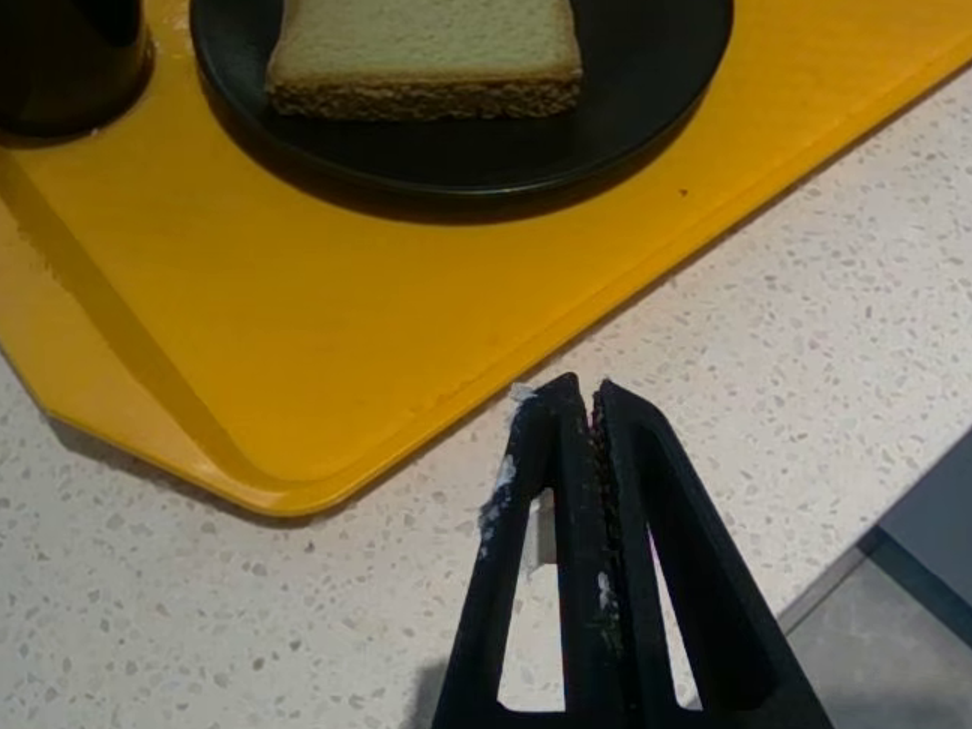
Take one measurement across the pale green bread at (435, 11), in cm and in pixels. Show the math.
Physical span: about 10.2 cm
Edge pixels: (285, 11), (570, 11)
Span in pixels = 570 - 285 = 285 px
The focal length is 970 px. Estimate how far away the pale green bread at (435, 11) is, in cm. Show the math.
Depth = focal length * physical span / span in pixels = 970 * 10.2 / 285 = 34.7 cm
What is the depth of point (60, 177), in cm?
34.0
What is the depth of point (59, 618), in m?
0.270
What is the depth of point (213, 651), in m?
0.266
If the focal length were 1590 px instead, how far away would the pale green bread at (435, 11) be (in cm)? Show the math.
Depth = focal length * physical span / span in pixels = 1590 * 10.2 / 285 = 56.9 cm
